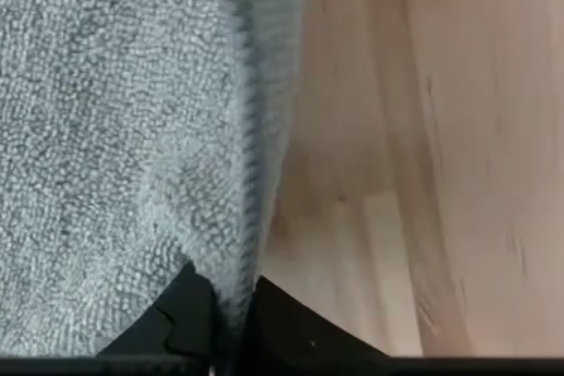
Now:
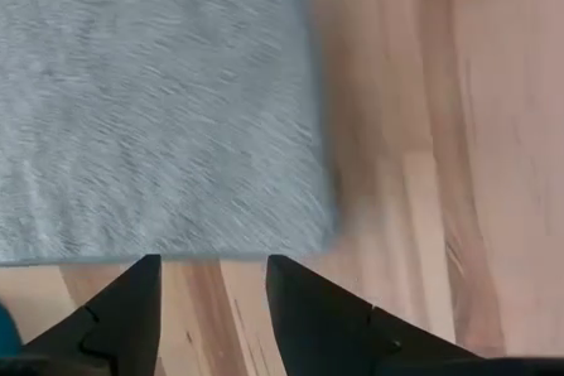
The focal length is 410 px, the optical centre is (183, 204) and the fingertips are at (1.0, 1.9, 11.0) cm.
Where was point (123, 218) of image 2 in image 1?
[19, 297]
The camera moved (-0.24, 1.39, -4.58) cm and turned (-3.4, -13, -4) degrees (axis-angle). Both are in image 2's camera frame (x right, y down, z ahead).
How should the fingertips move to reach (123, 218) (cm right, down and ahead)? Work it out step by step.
In image 1: (19, 297)
Lens distortion: small
Without the rotation = (19, 297) rotated by (3.4, 13, 4) degrees = (116, 259)
Disparity in y = 259 - 218 = 41 px
Pixels from centre = 259 - 204 = 55 px
Depth = (focal length * move down - pixels from centre * move ahead) / disparity = (410 * 1.39 - 55 * (-4.58)) / 41 = (569.9 - (-251.9)) / 41 = 821.8 / 41 = 20.0 cm
Right of the camera = (x - centre x) * depth / focal length = (123 - 183) * 20.0 / 410 = -2.9 cm
Down from the camera = (y - centre y) * depth / focal length = (218 - 204) * 20.0 / 410 = 0.7 cm
From the fingertips = (right, down, depth) - fingertips = (-2.9, 0.7, 20.0) - (1.0, 1.9, 11.0) = (-3.9, -1.2, 9.0) cm
Between the fingers? no
